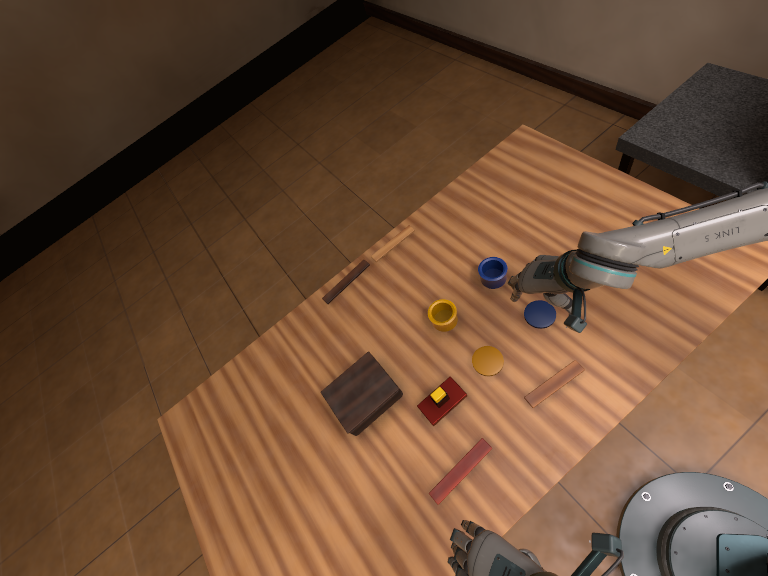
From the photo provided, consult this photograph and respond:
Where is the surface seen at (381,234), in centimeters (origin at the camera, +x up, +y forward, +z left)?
(30.7, 224.0, 1.4)

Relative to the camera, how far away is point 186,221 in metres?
2.81

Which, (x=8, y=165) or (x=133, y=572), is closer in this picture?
(x=133, y=572)

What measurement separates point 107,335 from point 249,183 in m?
1.35

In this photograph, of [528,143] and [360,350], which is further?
[528,143]

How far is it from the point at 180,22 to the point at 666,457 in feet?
14.31

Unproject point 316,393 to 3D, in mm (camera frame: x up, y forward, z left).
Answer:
(-285, 1054, 182)

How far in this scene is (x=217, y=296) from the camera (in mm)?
2358

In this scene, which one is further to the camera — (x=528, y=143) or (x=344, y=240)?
(x=344, y=240)

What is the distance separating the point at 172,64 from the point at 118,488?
3.36 m

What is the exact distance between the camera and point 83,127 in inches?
131.18

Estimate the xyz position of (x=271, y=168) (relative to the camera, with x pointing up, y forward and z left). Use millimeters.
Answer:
(869, 2837, 818)

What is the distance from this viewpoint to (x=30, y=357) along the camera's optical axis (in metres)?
2.55

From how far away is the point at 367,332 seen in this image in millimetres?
1103

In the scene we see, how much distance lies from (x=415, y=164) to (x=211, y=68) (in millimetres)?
2495

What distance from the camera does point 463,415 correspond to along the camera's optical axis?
3.025ft

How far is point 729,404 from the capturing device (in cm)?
139.9

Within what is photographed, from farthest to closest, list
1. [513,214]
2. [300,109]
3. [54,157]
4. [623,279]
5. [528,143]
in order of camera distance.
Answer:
[54,157] > [300,109] > [528,143] > [513,214] > [623,279]

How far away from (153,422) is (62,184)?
2747 millimetres

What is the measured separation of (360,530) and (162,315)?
2.06 meters

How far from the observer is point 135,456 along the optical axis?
6.463 feet

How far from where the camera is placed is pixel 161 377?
2.17 meters

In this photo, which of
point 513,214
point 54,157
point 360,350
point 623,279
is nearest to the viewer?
point 623,279
